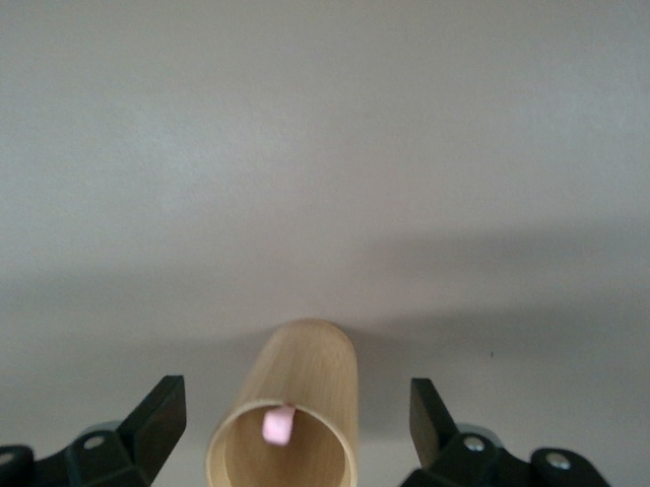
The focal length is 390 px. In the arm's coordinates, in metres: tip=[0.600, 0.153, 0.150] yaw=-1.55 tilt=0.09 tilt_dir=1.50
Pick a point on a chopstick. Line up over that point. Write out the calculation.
Chopstick: pixel (278, 424)
Spot straight below the gripper: (328, 299)
Offset right in the picture ≈ -0.016 m
Offset up in the picture ≈ -0.032 m
Picture right, in the arm's axes = (cos(yaw), sin(yaw)) = (cos(-1.55), sin(-1.55)) = (0.021, -1.000)
Picture up, in the arm's axes = (-sin(yaw), cos(yaw)) = (1.000, 0.021)
Move = offset right · picture right + offset up · picture up = -0.016 · (0.021, -1.000) + (-0.032) · (1.000, 0.021) = (-0.032, 0.015) m
Goal = tip + move = (0.600, 0.153) + (-0.032, 0.015) = (0.568, 0.168) m
Distance to move = √((-0.032)² + 0.015²) = 0.035 m
Lined up before the move (within 0.02 m)? 0.035 ≥ 0.02, so no
